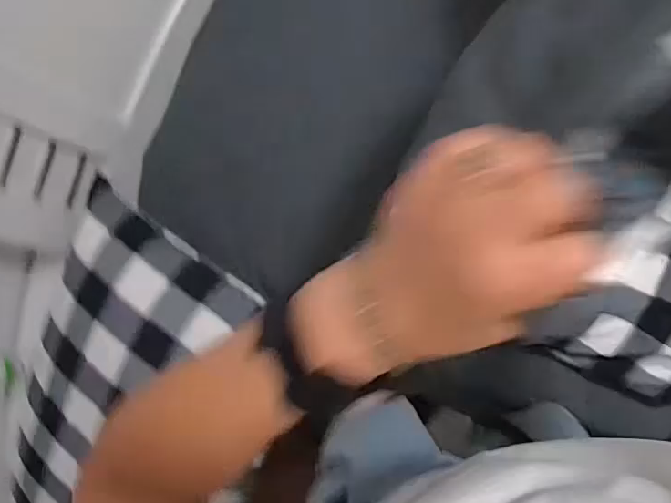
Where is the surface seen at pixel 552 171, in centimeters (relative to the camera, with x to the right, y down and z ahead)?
(8.6, -3.2, 20.9)

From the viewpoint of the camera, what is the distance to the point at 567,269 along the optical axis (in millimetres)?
209

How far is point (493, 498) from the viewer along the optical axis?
0.275 metres

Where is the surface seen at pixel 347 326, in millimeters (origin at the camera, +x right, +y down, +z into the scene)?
(4, 34, 255)

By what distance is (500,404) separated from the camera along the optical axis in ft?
2.647

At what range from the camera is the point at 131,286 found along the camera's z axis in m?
0.736

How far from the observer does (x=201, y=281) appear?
0.748 metres

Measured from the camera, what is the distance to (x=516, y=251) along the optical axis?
208mm

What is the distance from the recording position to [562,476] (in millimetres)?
282

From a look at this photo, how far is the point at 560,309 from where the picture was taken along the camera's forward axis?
0.244 m

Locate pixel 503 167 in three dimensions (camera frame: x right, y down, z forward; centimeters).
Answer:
(6.6, -3.3, 21.2)

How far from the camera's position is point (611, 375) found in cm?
73.8
